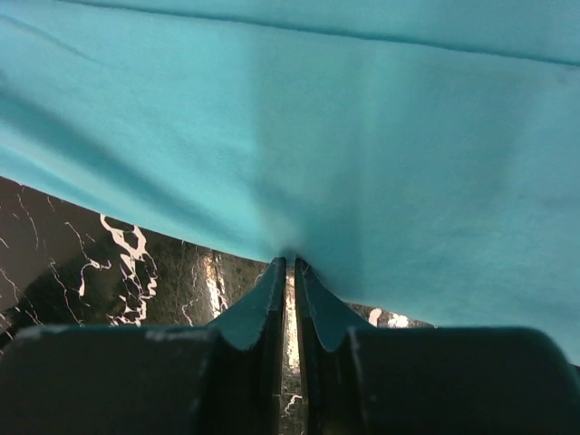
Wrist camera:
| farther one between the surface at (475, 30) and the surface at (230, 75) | surface at (230, 75) |
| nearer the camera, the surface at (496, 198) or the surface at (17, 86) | surface at (496, 198) |
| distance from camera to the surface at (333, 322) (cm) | 8.3 |
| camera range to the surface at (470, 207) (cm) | 11.3 |
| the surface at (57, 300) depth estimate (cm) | 23.6 |
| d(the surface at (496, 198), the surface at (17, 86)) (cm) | 18.7 |
